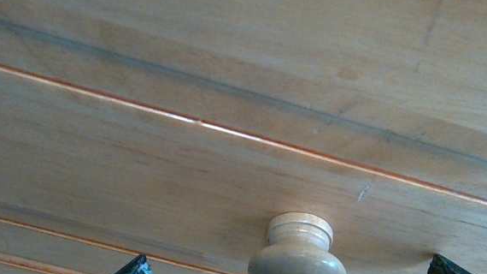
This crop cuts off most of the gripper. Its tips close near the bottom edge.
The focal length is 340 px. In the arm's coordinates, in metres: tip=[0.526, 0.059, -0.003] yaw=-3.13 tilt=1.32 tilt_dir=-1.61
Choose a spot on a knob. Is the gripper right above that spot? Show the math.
Knob: at (297, 266)
Where the gripper would land: (282, 262)
Gap right in the picture ≈ -0.002 m
Gap up in the picture ≈ -0.013 m
Picture right, in the arm's axes = (cos(yaw), sin(yaw)) = (cos(-3.13), sin(-3.13)) = (-1.000, -0.012)
Picture up, in the arm's axes = (-sin(yaw), cos(yaw)) = (0.012, -1.000)
Move = gap right × picture right + gap up × picture up = -0.002 × (-1.000, -0.012) + (-0.013) × (0.012, -1.000) = (0.002, 0.013) m
New position = tip + move = (0.526, 0.059) + (0.002, 0.013) = (0.528, 0.072) m
Distance to move = √(0.002² + 0.013²) = 0.013 m
Lined up (within 0.02 m)? 0.013 < 0.02, so yes
